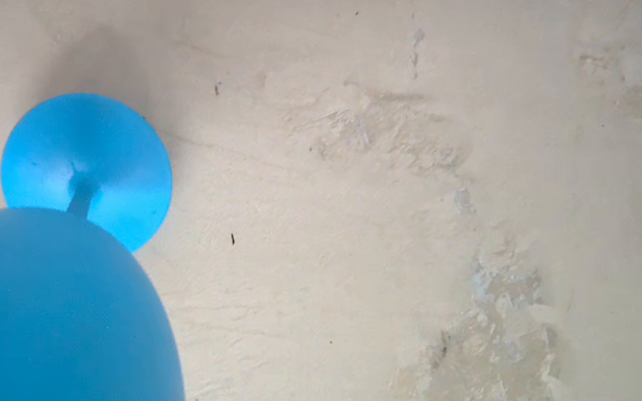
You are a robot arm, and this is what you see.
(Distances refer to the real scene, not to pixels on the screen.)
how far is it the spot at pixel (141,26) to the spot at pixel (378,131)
13.7 cm
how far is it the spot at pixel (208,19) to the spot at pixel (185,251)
11.3 cm
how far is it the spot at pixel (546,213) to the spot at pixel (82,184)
25.9 cm
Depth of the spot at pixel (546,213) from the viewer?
32.6 cm
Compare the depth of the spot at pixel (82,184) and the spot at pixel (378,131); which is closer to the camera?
the spot at pixel (82,184)
